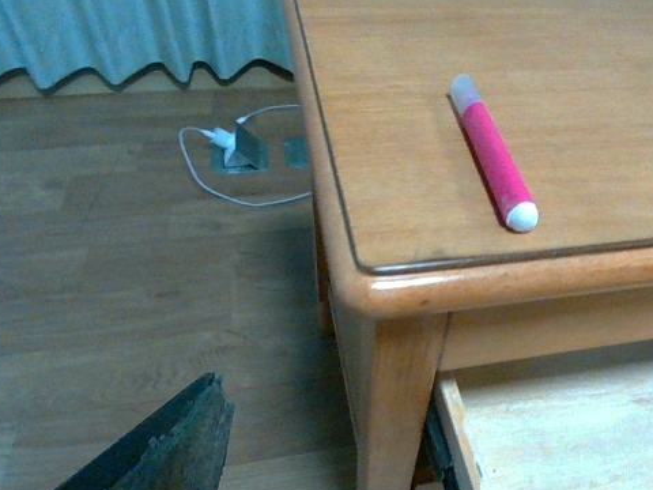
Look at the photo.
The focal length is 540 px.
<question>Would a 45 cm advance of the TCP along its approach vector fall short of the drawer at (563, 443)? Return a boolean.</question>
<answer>false</answer>
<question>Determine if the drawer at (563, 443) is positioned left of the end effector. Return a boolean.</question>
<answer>false</answer>
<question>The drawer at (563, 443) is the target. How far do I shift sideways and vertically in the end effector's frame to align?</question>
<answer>right: 11.9 cm and down: 23.8 cm</answer>
